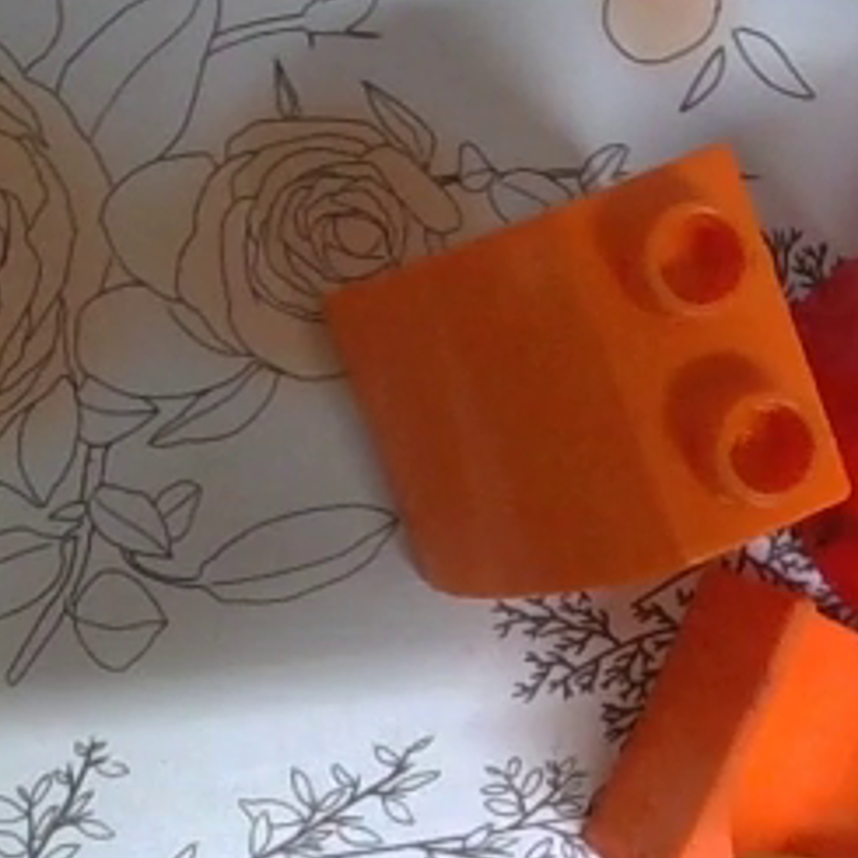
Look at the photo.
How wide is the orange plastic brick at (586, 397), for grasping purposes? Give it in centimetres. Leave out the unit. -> 4.0
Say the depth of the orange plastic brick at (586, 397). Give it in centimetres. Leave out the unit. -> 11.1
